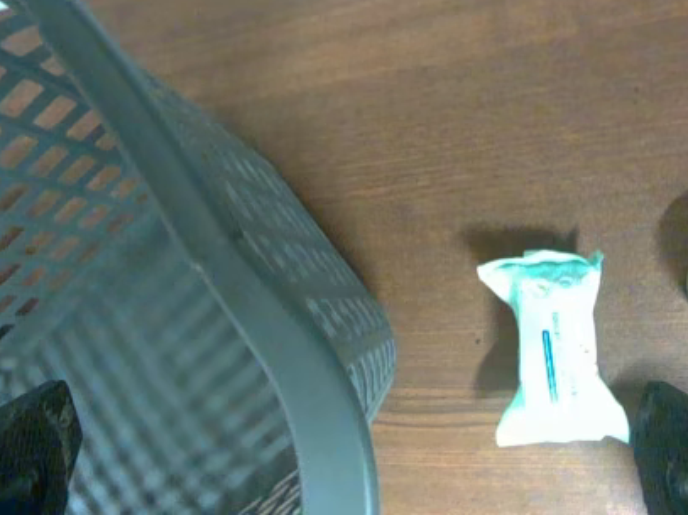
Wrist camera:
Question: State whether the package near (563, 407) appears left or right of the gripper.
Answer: Looks like right.

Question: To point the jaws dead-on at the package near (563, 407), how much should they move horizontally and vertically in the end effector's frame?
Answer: It's 12.7 cm to the right and 18.4 cm down in the gripper's frame.

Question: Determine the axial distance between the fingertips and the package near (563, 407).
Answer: 18.9 cm from the fingertips.

